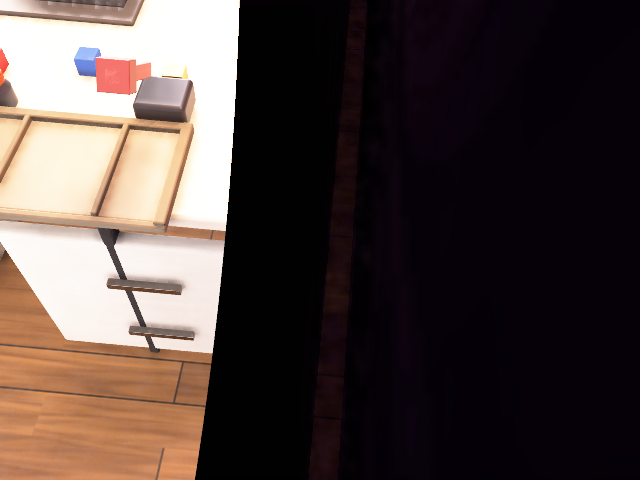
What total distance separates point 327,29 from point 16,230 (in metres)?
1.45

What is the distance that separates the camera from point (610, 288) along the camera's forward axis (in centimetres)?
20.7

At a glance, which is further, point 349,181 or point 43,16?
point 349,181

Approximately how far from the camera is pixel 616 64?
0.714ft

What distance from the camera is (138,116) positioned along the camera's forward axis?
1.39 m

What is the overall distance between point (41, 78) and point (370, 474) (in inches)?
47.69

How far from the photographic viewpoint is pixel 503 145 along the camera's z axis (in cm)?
35.5

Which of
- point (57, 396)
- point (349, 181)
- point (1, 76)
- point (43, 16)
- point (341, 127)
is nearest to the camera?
point (1, 76)

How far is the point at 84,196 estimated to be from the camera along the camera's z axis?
127.5cm

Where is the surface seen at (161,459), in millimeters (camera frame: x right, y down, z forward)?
(-437, 605, 1687)

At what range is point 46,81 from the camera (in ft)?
4.90

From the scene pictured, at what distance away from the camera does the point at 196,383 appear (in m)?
1.82

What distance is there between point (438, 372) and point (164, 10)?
149.5cm

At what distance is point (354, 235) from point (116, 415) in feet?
3.15

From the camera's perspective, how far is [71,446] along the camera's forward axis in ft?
5.57

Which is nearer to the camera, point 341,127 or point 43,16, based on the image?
point 43,16

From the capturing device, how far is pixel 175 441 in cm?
171.7

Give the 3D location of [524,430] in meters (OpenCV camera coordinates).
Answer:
(0.093, 0.086, 0.277)

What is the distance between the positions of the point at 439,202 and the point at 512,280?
239 millimetres

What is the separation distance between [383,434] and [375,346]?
238mm

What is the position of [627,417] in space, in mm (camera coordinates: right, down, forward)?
(94, 55, 188)

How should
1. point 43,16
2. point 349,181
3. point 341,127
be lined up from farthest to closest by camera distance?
point 341,127 > point 349,181 > point 43,16

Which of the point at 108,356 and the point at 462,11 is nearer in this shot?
the point at 462,11
